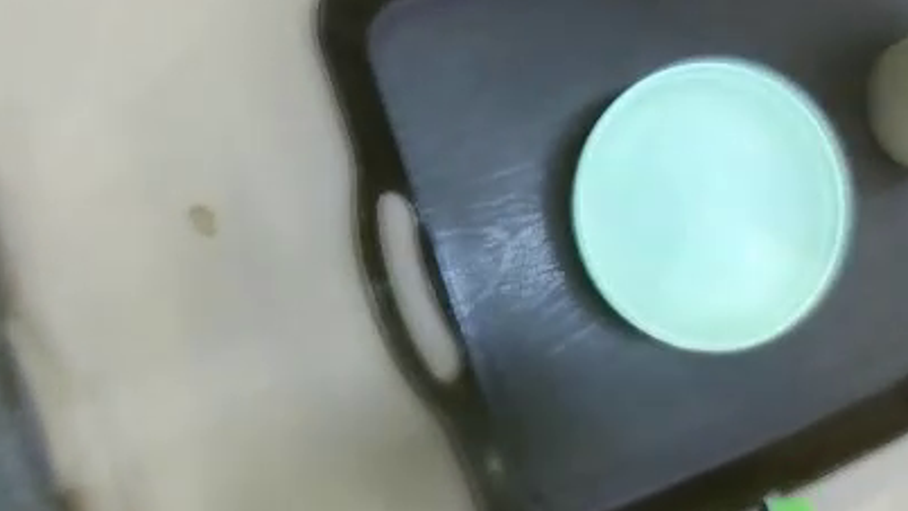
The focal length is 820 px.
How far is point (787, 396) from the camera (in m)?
0.39
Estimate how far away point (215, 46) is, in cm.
34.0
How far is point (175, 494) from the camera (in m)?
0.33
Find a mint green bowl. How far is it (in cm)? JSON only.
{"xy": [710, 182], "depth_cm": 37.0}
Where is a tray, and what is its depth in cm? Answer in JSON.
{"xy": [479, 39], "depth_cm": 36.3}
